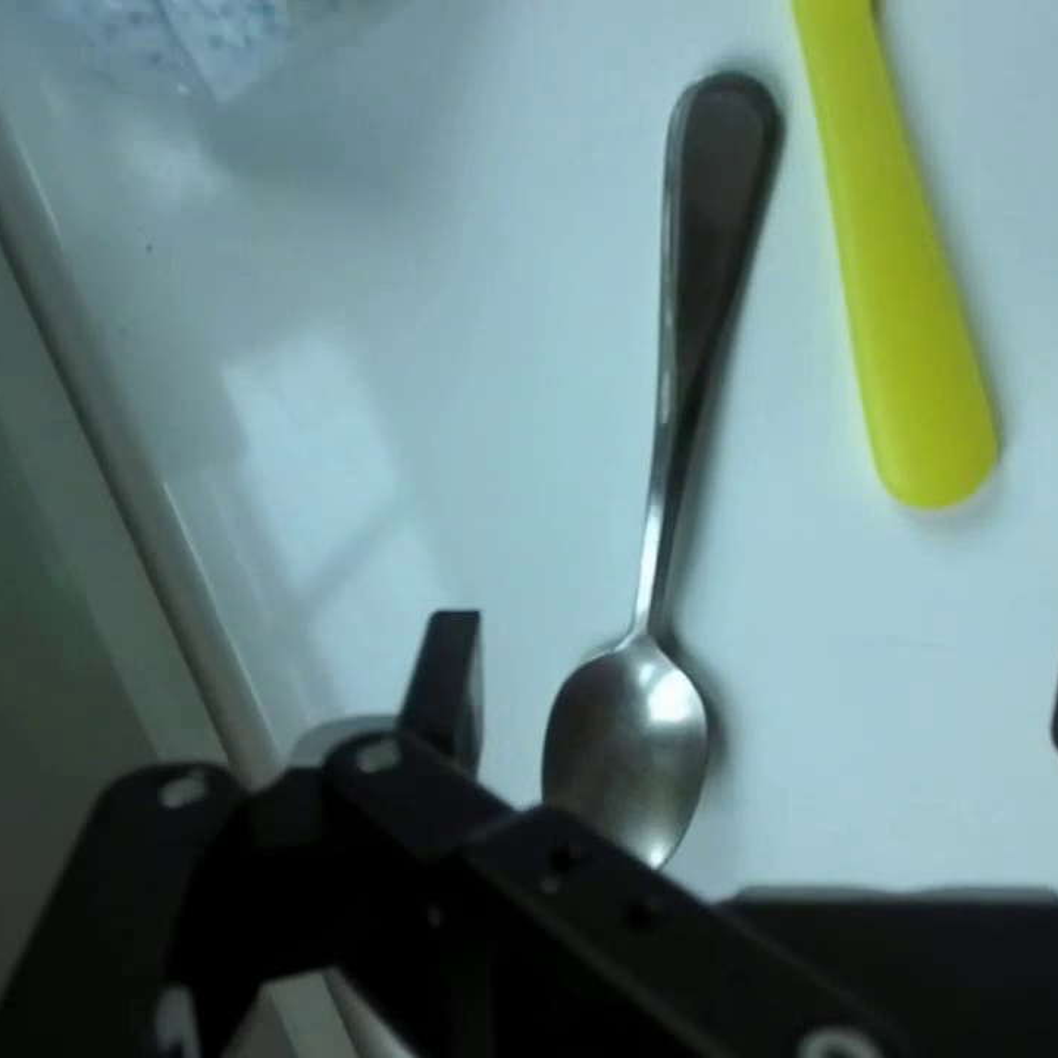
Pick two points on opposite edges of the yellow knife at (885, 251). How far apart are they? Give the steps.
True size ≈ 1.9 cm
Edges: (838, 261), (946, 239)
Size in pixels = √((946 - 838)² + (261 - 239)²) = 110 px
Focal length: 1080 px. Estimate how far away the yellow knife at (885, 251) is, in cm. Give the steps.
Distance from the camera = focal length × true size / size in pixels = 1080 × 1.9 / 110 = 18.7 cm
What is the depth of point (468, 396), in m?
0.22
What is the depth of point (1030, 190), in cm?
18.9
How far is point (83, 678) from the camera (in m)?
0.23
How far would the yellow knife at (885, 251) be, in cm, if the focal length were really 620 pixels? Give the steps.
Distance from the camera = focal length × true size / size in pixels = 620 × 1.9 / 110 = 10.7 cm
